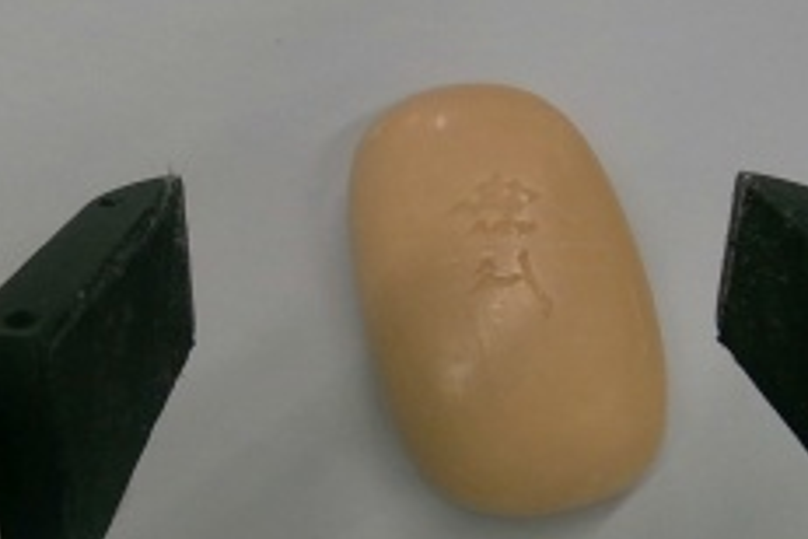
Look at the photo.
Would you mind estimating how wide the peach soap bar at (508, 292) is?
Just about 2.2 inches.

What's the physical length of the peach soap bar at (508, 292)?
close to 3.4 inches

